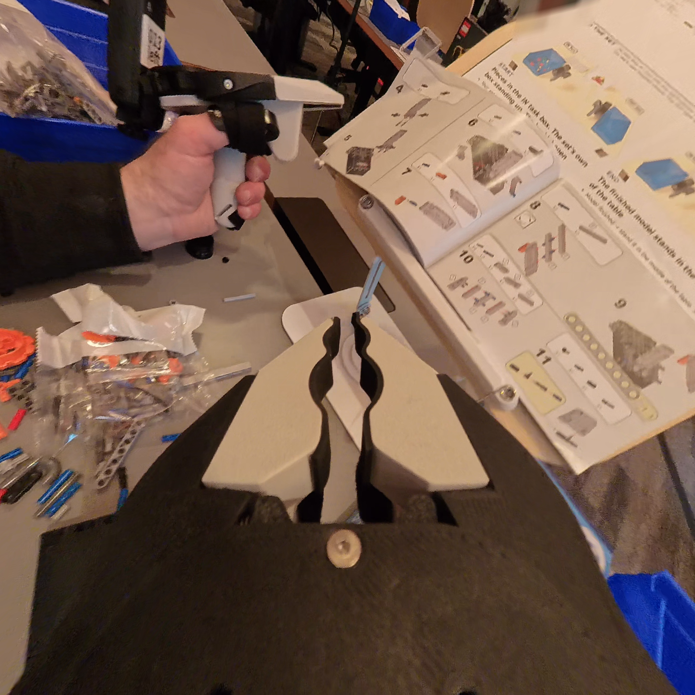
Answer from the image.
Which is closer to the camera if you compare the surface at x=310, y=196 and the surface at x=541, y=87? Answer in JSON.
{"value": "surface at x=541, y=87"}
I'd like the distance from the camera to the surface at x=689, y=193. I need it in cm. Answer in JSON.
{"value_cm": 21.1}
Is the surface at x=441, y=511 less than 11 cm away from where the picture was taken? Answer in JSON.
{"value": true}
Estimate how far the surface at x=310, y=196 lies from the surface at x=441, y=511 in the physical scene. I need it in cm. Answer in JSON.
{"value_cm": 56.0}
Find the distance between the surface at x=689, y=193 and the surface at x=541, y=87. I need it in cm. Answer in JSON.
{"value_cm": 13.8}
